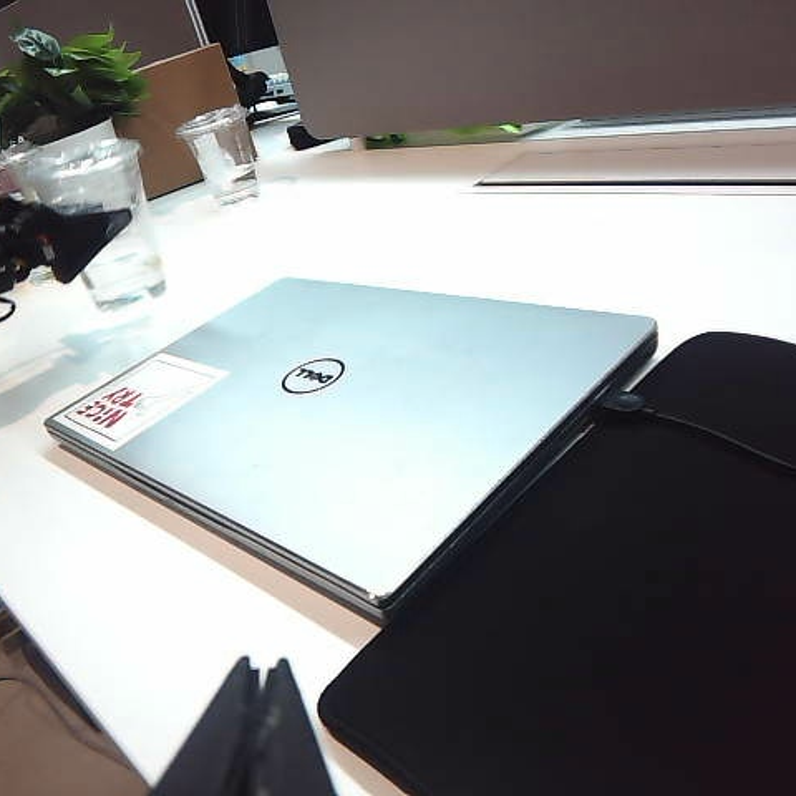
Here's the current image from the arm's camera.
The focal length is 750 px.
distance gripper fingertips→the thin silver laptop at pixel 347,430? [meters] 0.298 m from the fingertips.
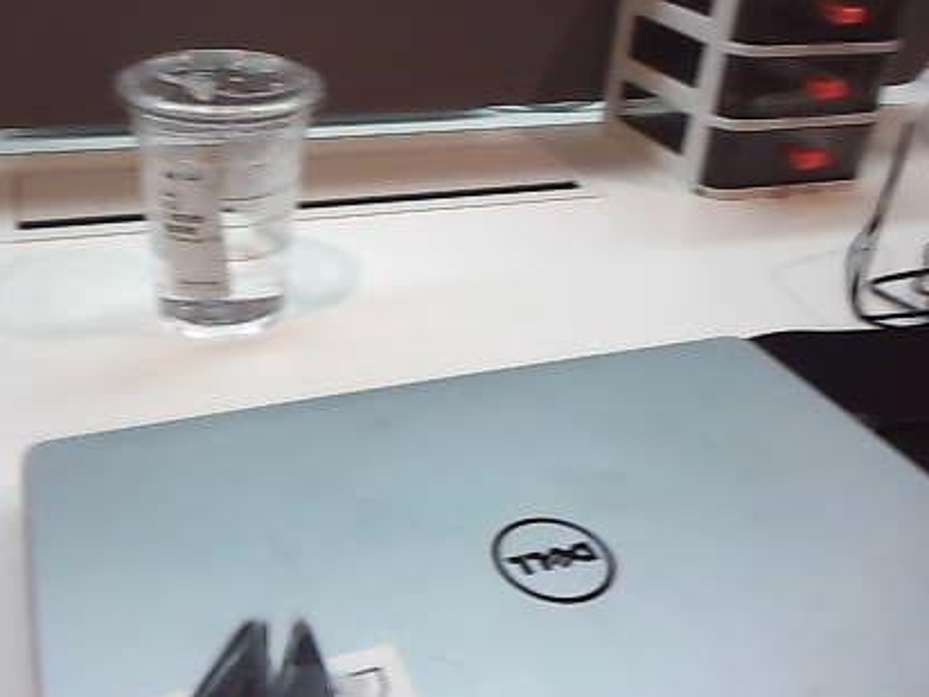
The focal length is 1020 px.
distance gripper fingertips→the laptop? [meters] 0.264 m from the fingertips.
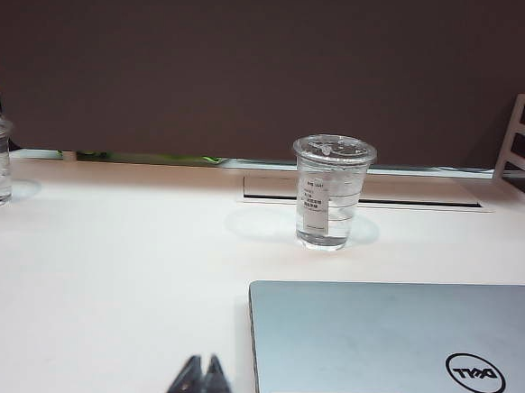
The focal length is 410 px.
distance gripper fingertips→the laptop? [meters] 0.261 m from the fingertips.
